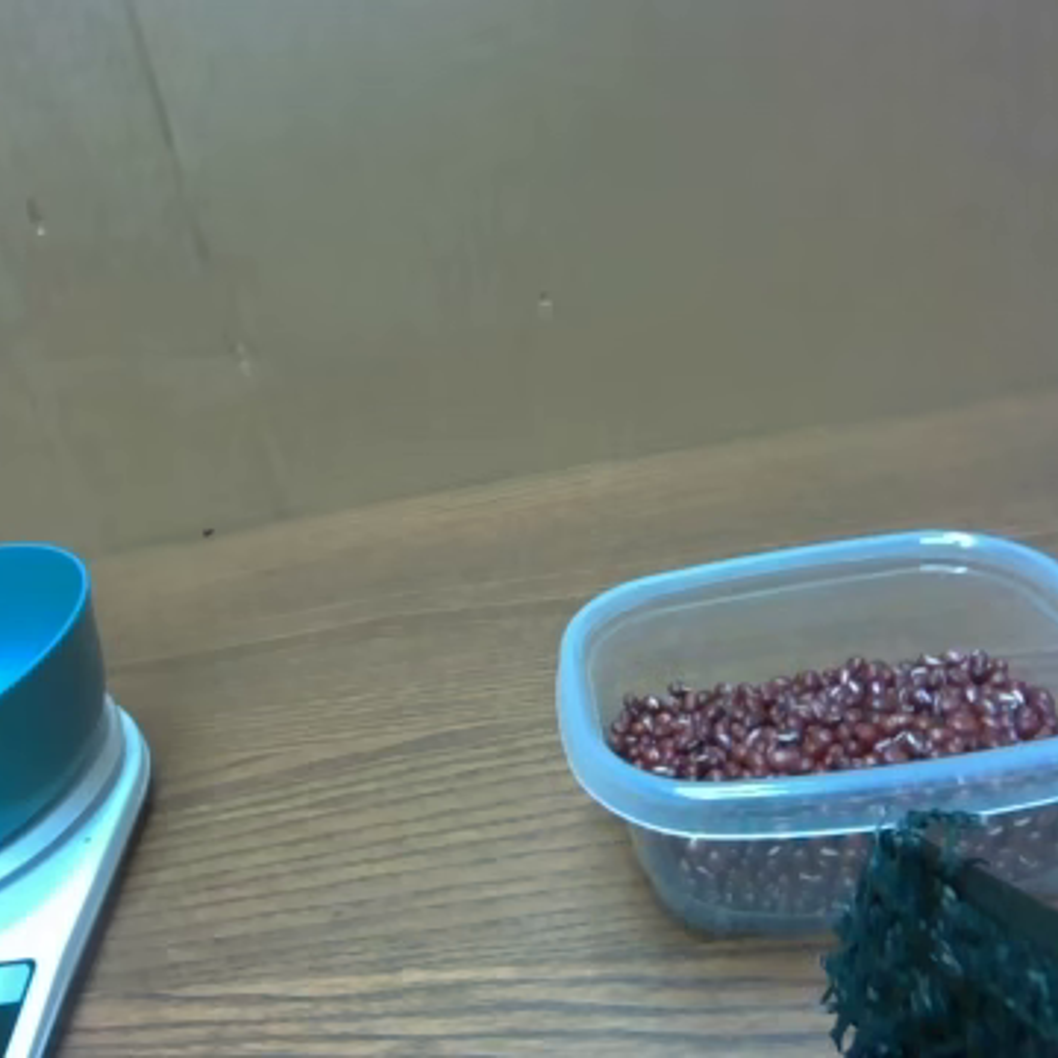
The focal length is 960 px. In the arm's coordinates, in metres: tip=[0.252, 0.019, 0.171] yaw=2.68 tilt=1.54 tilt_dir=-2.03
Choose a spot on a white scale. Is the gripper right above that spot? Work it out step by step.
White scale: pixel (22, 906)
Going straight down, the gripper lands: below the picture
Gap right in the picture: about -0.175 m
Gap up in the picture: about 0.173 m
Picture right, in the arm's axes = (cos(yaw), sin(yaw)) = (cos(2.68), sin(2.68)) = (-0.895, 0.445)
Picture up, in the arm's axes = (-sin(yaw), cos(yaw)) = (-0.445, -0.895)
Move = gap right * picture right + gap up * picture up = -0.175 * (-0.895, 0.445) + 0.173 * (-0.445, -0.895) = (0.080, -0.233) m
Goal = tip + move = (0.252, 0.019) + (0.080, -0.233) = (0.332, -0.214) m
Length of the move = sqrt(0.080^2 + (-0.233)^2) = 0.246 m
Lined up (within 0.02 m)? 0.246 >= 0.02, so no
